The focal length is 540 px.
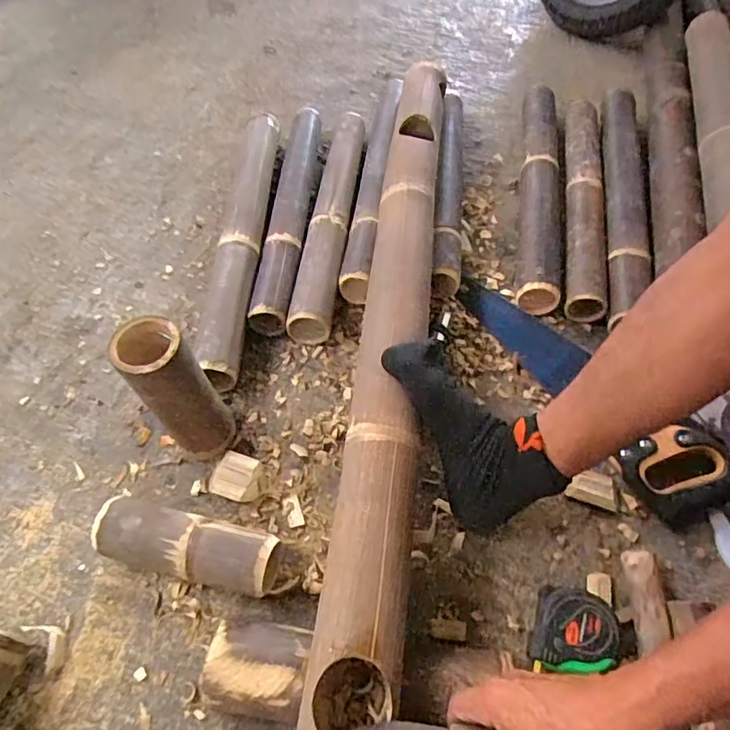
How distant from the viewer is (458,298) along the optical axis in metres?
0.813

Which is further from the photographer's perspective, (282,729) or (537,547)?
(537,547)

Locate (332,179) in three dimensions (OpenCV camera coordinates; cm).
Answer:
(-5.3, -30.1, 88.2)

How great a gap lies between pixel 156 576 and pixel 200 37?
4.187 feet

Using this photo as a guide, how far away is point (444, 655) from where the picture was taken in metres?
0.497

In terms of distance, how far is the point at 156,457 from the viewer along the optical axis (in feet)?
2.254

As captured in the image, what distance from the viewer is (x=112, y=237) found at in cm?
92.4

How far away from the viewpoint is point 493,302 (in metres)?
0.822

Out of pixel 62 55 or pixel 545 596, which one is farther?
pixel 62 55

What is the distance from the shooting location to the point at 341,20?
136.7 cm

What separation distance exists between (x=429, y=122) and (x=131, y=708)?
0.892 meters

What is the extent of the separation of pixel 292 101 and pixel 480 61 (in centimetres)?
45.2

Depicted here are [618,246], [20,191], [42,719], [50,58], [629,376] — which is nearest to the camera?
[629,376]

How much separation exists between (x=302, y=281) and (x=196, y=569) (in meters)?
0.394

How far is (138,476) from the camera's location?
67.4 centimetres

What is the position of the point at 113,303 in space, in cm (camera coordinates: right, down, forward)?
(-39.0, -9.5, 84.4)

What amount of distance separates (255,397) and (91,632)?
32.0 centimetres

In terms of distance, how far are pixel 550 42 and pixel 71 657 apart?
1.352 m

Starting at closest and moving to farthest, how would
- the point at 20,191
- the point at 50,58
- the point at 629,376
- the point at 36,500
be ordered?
the point at 629,376 < the point at 36,500 < the point at 20,191 < the point at 50,58

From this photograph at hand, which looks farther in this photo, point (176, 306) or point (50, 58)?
point (50, 58)

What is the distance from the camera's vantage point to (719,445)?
62.3 cm

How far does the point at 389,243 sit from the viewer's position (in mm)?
727

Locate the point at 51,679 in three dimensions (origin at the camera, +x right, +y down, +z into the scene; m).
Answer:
(-0.314, 0.315, 0.544)
